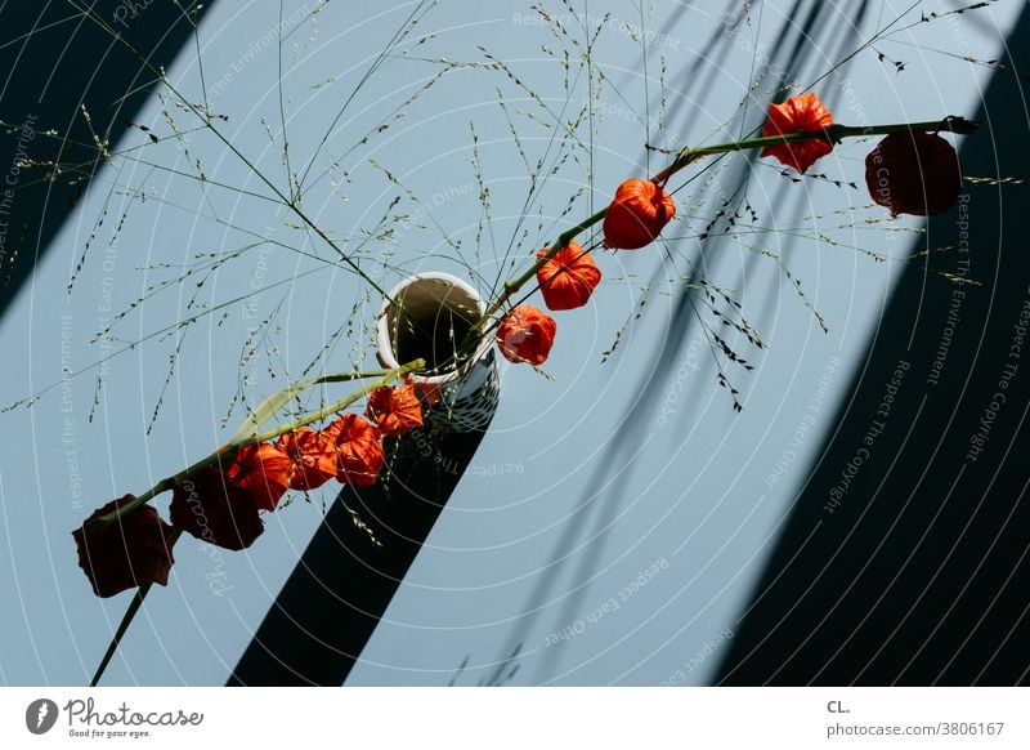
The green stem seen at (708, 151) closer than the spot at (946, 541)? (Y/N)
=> Y
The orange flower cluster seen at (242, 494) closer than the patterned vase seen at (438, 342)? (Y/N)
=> Y
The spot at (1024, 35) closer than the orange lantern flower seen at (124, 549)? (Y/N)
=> N
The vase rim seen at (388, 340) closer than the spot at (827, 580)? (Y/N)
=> Y
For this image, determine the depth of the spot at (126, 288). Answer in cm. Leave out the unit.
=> 135.0
